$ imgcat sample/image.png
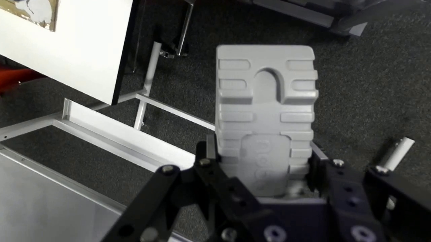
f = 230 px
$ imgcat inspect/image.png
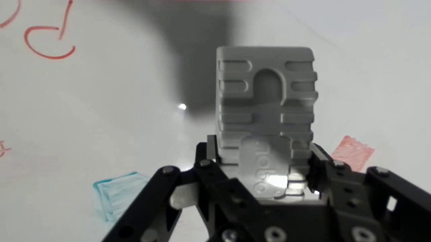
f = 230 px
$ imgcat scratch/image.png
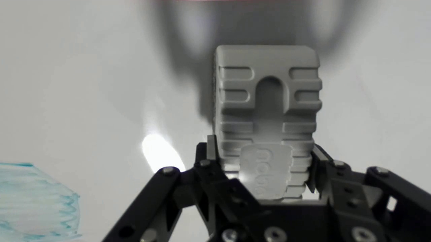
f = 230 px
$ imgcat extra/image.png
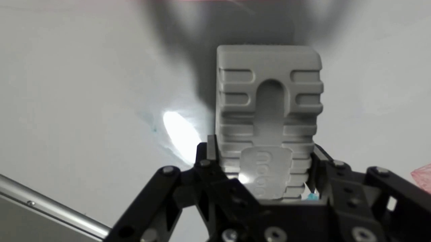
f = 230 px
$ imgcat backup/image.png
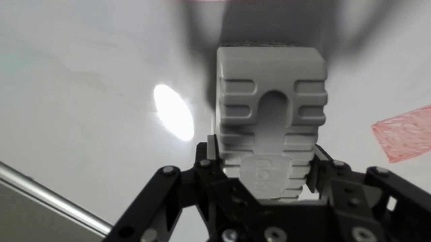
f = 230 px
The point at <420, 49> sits 16.1 cm from the camera.
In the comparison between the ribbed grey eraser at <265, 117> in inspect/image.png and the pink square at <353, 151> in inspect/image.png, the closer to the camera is the ribbed grey eraser.
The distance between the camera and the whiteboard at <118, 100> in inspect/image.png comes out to 24.2 cm.
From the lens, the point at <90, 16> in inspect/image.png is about 21.5 cm away.
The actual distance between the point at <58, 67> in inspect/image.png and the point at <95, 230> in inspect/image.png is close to 19.6 cm.
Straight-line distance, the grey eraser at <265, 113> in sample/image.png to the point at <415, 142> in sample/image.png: 137.4 cm.
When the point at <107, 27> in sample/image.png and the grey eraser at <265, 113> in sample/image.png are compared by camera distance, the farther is the point at <107, 27> in sample/image.png.
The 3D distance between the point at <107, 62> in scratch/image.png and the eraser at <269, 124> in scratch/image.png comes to 11.0 cm.
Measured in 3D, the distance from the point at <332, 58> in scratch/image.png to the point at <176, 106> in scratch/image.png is 11.9 cm.
